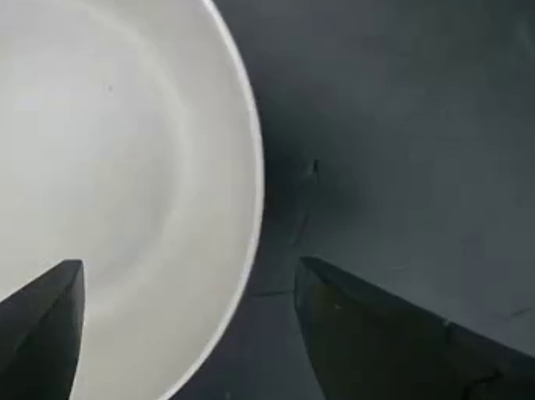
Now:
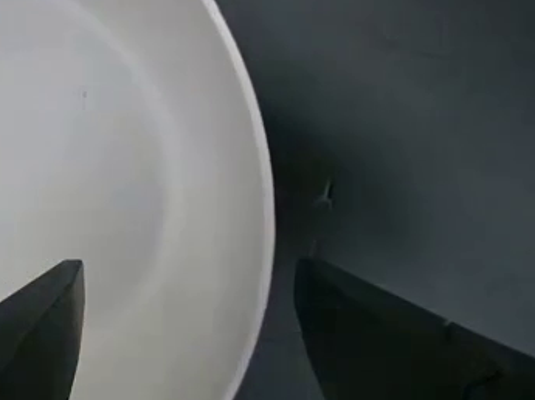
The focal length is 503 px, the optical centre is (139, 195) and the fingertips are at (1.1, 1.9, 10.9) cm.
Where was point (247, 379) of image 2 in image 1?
[229, 332]
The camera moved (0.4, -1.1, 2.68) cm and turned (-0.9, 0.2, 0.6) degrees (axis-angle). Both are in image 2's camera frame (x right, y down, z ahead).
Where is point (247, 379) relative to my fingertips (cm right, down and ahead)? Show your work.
Match in image 1: (229, 332)
Lens distortion: small
Corrected for the turn = (229, 332) rotated by (0.9, -0.2, -0.6) degrees = (228, 323)
Parallax in y = 323 - 379 = -56 px
Pixels from centre = 323 - 195 = 128 px
Depth = (focal length · move down - pixels from centre · move ahead) / parallax = (503 · (-1.1) - 128 · 2.68) / (-56) = (-553.3 - 343.04) / (-56) = -896.34 / (-56) = 16.0 cm
Right of the camera = (x - centre x) · depth / focal length = (247 - 139) · 16.0 / 503 = 3.4 cm
Down from the camera = (y - centre y) · depth / focal length = (379 - 195) · 16.0 / 503 = 5.9 cm
From the fingertips = (right, down, depth) - fingertips = (3.4, 5.9, 16.0) - (1.1, 1.9, 10.9) = (2.3, 4.0, 5.1) cm
Between the fingers? no
